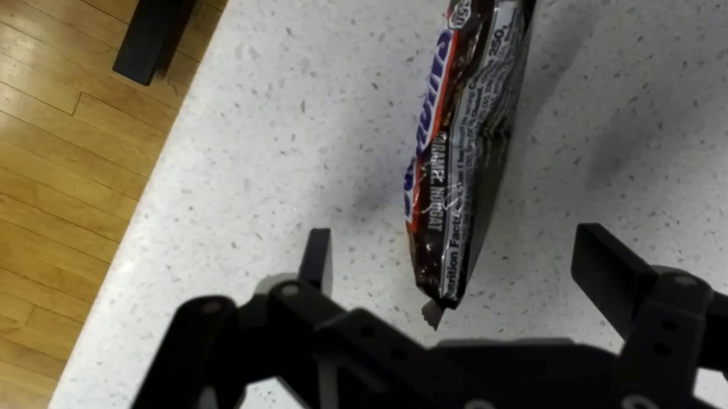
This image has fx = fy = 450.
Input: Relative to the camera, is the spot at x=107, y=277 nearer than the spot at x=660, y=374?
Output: no
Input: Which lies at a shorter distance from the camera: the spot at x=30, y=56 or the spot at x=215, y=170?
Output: the spot at x=215, y=170
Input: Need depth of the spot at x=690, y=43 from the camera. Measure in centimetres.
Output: about 18.2 cm
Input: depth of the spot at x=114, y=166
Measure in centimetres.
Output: about 104.0 cm
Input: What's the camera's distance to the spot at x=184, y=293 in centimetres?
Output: about 18.6 cm
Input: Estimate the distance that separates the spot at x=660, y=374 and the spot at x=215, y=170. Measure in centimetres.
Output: about 15.1 cm
